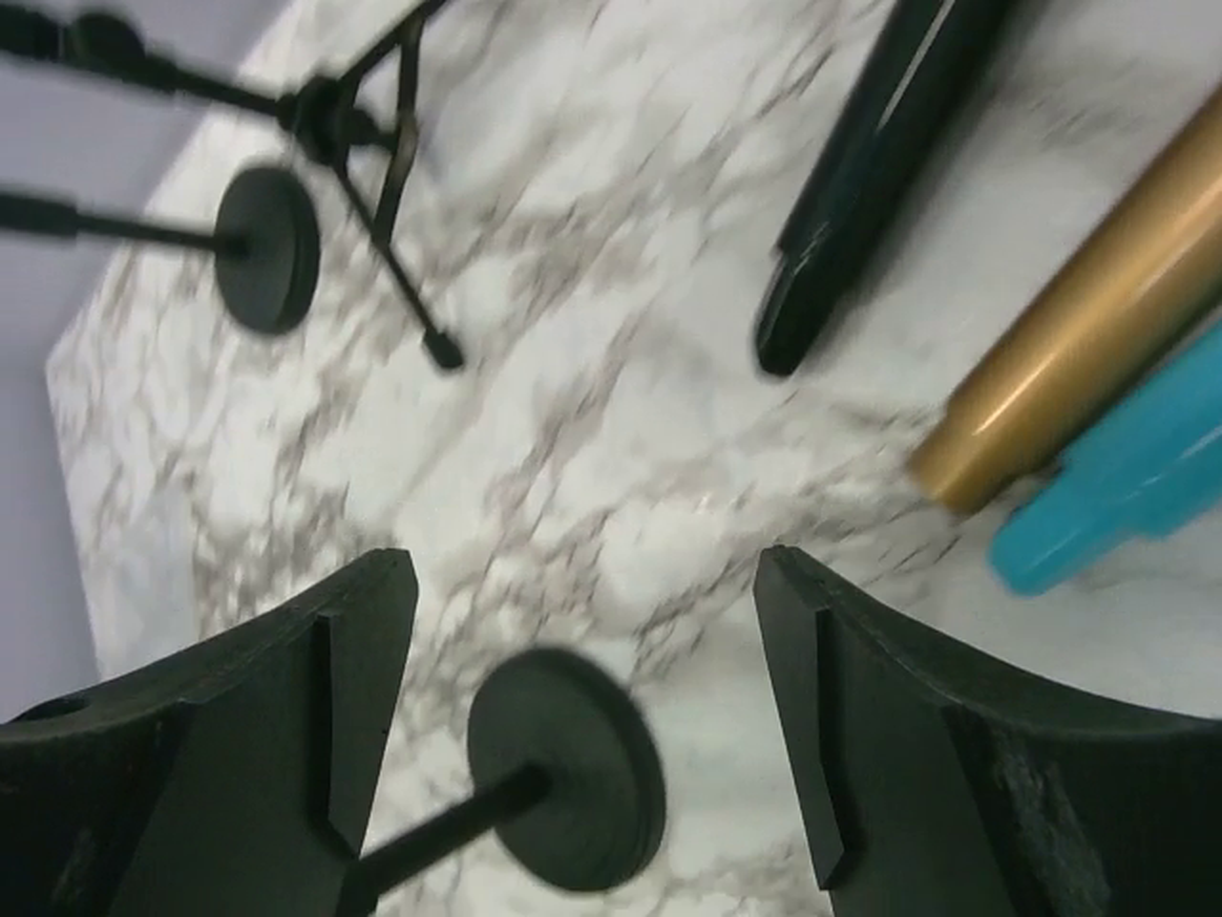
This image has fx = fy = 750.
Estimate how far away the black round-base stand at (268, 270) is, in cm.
44.6
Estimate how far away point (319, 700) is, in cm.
10.1
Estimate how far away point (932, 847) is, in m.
0.069
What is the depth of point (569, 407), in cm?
32.7
